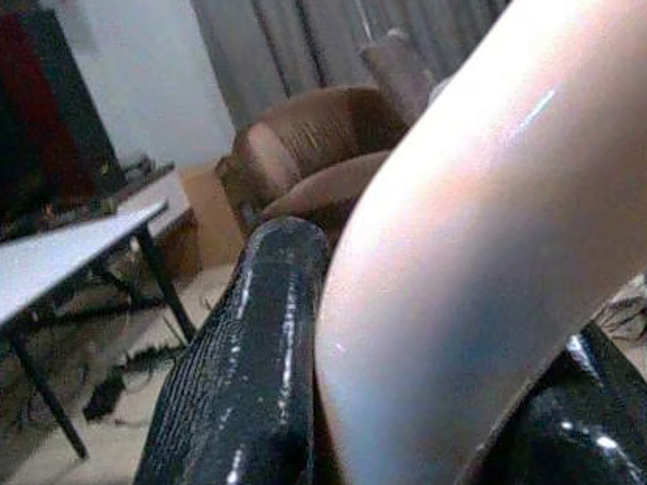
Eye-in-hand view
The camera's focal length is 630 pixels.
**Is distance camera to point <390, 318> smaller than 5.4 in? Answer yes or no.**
yes

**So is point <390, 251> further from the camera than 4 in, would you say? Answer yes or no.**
no

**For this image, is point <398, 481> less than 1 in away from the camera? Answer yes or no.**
no

